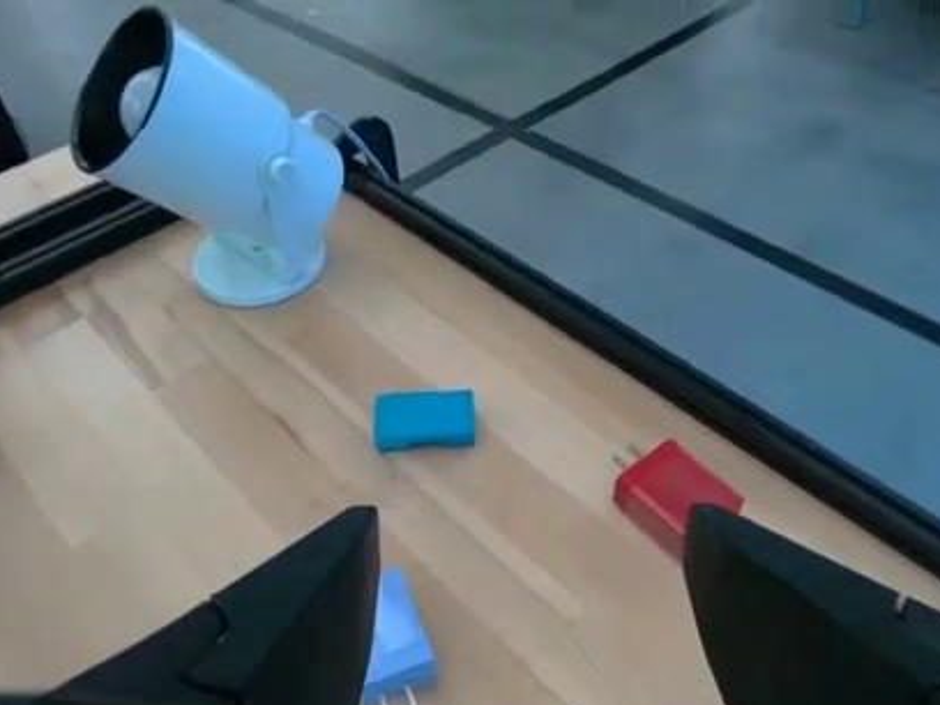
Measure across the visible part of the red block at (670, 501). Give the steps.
Actual span ≈ 5.0 cm
Edge pixels: (644, 531), (703, 466)
Apparent span = √((703 - 644)² + (531 - 466)²) = 88 px
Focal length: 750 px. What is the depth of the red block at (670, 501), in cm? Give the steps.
Depth = focal length · actual span / apparent span = 750 · 5.0 / 88 = 42.6 cm
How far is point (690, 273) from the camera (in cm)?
187.7
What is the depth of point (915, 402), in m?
1.572
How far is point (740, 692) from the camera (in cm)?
9.0
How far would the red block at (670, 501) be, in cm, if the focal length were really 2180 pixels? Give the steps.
Depth = focal length · actual span / apparent span = 2180 · 5.0 / 88 = 123.9 cm
